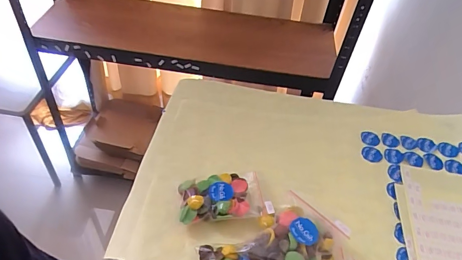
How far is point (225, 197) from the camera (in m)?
0.412
